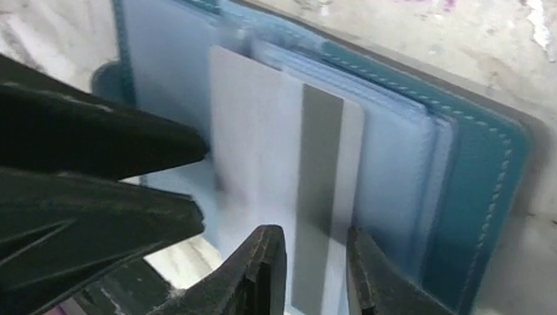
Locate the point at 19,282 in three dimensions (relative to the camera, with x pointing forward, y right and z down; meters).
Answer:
(0.173, -0.080, 0.039)

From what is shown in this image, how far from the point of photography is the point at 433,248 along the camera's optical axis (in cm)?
13.3

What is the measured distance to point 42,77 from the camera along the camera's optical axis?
17.5 centimetres

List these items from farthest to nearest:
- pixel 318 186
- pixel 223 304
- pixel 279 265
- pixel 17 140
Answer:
pixel 17 140 → pixel 318 186 → pixel 279 265 → pixel 223 304

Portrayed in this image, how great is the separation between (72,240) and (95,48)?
0.11 m

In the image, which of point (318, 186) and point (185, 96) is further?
point (185, 96)

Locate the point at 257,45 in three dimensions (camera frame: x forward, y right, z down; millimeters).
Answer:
(155, -6, -32)

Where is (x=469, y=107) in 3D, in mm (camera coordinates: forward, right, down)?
(113, 42, -11)

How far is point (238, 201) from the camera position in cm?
18.8

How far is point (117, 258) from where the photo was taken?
0.17 metres

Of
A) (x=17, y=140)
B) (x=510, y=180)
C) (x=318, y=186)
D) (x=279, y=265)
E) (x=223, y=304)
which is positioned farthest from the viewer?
(x=17, y=140)

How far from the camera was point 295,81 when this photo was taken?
147 millimetres

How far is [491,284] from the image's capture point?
132 mm

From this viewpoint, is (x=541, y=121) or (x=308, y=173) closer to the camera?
(x=541, y=121)

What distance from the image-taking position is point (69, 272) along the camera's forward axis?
17.3 centimetres

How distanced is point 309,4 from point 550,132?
7.0 centimetres

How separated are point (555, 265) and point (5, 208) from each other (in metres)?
0.14

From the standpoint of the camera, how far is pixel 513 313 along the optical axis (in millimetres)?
130

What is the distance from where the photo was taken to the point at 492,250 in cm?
12.1

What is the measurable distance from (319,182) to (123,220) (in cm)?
5.8

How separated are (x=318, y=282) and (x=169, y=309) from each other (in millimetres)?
90

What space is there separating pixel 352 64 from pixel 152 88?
96mm

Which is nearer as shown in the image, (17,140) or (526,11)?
(526,11)
